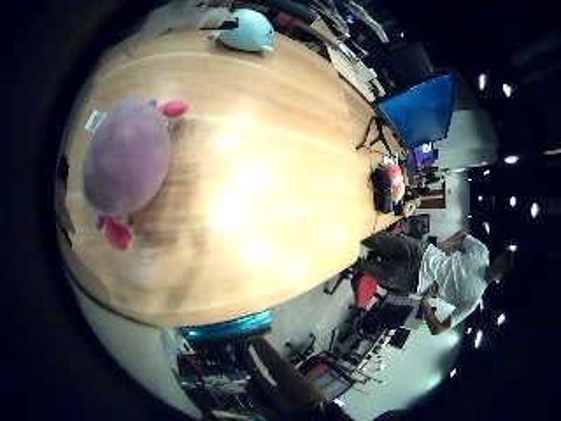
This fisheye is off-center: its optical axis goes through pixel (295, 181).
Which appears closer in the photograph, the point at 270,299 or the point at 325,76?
the point at 270,299

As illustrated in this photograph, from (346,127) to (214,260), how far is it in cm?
45.4

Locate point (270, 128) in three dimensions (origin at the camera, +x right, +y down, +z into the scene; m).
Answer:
(-0.038, -0.114, 0.217)

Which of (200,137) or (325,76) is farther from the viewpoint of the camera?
(325,76)

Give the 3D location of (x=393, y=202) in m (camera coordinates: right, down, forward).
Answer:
(0.615, 0.054, 0.680)

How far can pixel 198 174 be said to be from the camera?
0.152 metres

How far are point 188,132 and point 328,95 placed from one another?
379 millimetres

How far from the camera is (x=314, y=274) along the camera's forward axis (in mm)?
253

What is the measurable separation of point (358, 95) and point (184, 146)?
2.728 ft

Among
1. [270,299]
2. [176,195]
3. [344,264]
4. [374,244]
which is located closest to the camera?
[176,195]

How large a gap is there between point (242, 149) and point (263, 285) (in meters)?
0.220

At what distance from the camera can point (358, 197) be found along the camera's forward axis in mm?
365

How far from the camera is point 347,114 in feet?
1.249

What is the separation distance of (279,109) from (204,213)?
8.81 inches

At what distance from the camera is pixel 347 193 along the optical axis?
33.4 cm

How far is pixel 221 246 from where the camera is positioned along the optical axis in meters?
0.162

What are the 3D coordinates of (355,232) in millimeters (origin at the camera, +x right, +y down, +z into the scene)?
(177, 110, 346)

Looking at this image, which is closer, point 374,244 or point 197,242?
point 197,242

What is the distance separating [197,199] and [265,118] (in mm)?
172

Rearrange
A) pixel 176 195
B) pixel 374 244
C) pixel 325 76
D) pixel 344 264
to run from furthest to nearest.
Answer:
pixel 374 244 > pixel 325 76 > pixel 344 264 > pixel 176 195

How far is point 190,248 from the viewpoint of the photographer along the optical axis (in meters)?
0.138

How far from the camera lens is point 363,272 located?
880 millimetres

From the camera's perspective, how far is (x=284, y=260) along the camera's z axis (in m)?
0.216
